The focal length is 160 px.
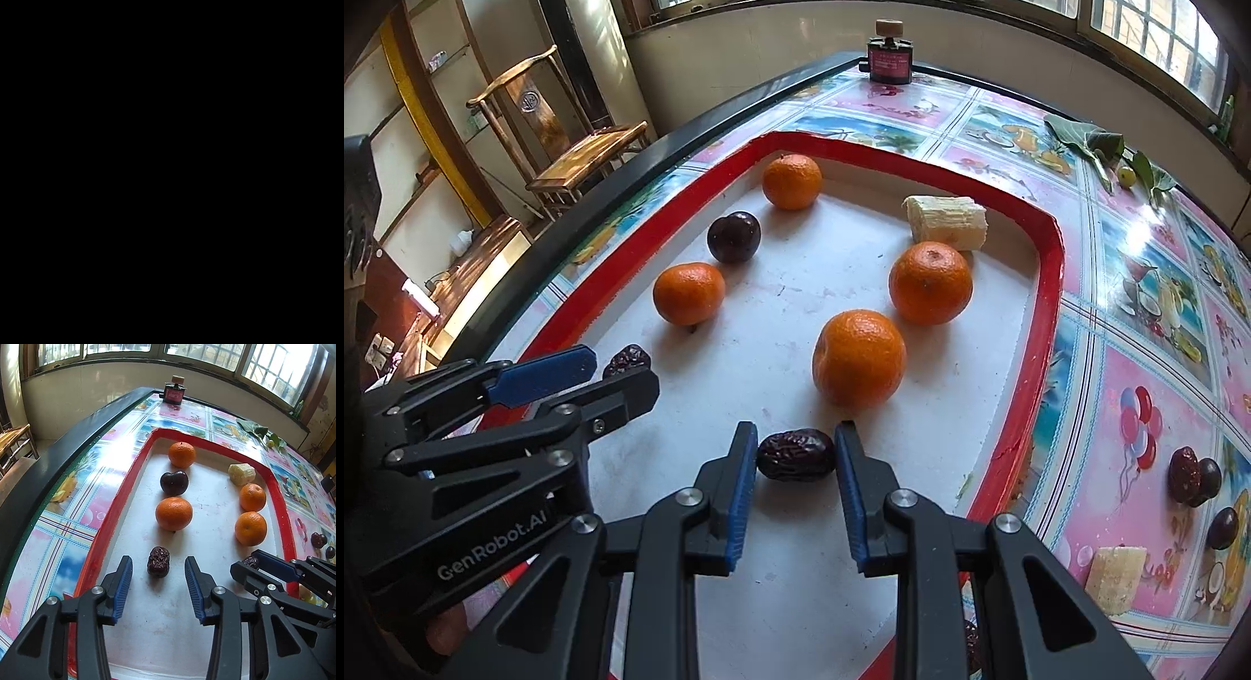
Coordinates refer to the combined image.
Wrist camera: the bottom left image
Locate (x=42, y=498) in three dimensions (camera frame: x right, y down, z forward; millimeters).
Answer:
(-146, -17, 143)

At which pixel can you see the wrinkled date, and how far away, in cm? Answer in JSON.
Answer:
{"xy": [158, 561], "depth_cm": 11.8}

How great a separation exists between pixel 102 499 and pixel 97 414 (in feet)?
0.764

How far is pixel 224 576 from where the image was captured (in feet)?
0.454

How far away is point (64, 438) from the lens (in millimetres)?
205

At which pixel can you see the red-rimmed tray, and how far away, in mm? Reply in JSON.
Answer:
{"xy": [119, 504], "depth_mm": 136}

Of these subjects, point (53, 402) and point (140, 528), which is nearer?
point (140, 528)

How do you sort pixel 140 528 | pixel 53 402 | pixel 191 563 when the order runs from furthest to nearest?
pixel 53 402 → pixel 140 528 → pixel 191 563

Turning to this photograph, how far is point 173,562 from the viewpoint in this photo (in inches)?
5.39

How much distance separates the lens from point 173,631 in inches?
4.03

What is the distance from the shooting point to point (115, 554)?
0.130 meters

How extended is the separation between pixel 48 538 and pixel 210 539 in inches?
6.55

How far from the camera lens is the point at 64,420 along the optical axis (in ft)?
3.611

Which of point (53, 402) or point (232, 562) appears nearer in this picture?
point (232, 562)

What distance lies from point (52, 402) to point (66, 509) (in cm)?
160.2

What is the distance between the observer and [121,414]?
0.284 m

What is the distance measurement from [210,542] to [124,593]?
100mm

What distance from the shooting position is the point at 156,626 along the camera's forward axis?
0.338ft

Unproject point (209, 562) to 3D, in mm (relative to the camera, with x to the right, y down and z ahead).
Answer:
(40, 48, 143)
